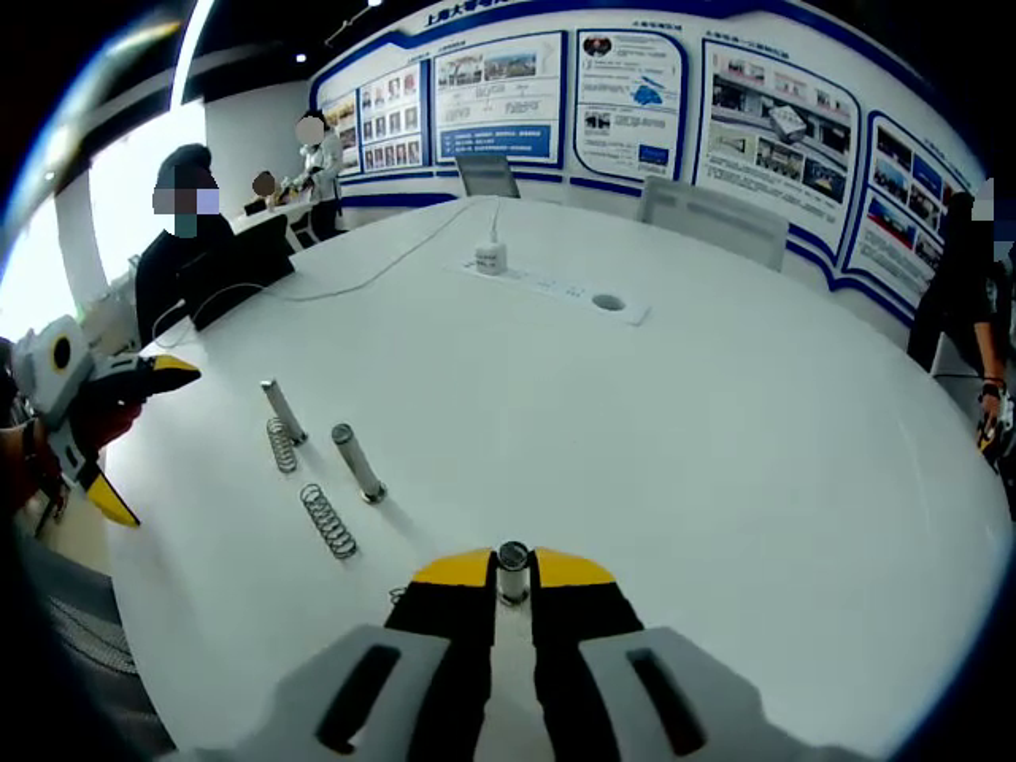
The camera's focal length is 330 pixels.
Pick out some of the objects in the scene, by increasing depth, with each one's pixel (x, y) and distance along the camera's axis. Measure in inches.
1. metal spring: [332, 531], 6.5 in
2. metal spring: [281, 445], 8.1 in
3. white power strip: [604, 302], 15.0 in
4. white plug: [491, 256], 16.1 in
5. gray office chair: [740, 227], 25.5 in
6. gray office chair: [481, 173], 62.7 in
7. gray office chair: [302, 230], 66.2 in

